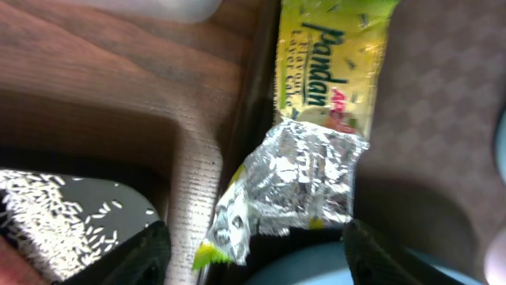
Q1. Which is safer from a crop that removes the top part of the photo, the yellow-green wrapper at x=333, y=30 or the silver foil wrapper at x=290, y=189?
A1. the silver foil wrapper

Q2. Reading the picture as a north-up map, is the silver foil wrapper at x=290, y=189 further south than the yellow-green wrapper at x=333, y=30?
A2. yes

